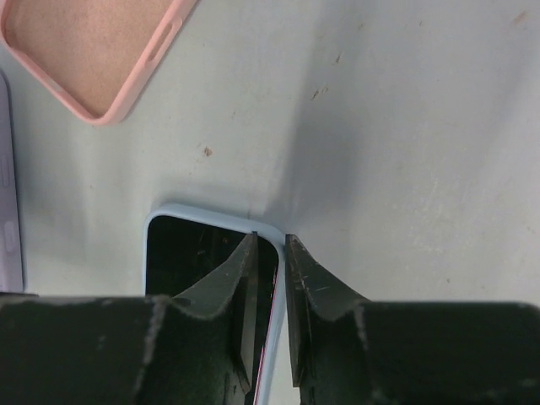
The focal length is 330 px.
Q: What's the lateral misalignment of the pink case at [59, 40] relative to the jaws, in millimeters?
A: Roughly 103 millimeters left for the pink case at [59, 40].
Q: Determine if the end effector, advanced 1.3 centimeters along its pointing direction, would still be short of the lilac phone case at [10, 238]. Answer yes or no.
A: yes
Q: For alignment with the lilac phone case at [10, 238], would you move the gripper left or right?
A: Left, that's it.
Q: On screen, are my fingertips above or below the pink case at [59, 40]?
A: The fingertips appear below the pink case at [59, 40] in the photo.
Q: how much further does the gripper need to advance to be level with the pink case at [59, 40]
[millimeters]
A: I'd say 80 millimeters.
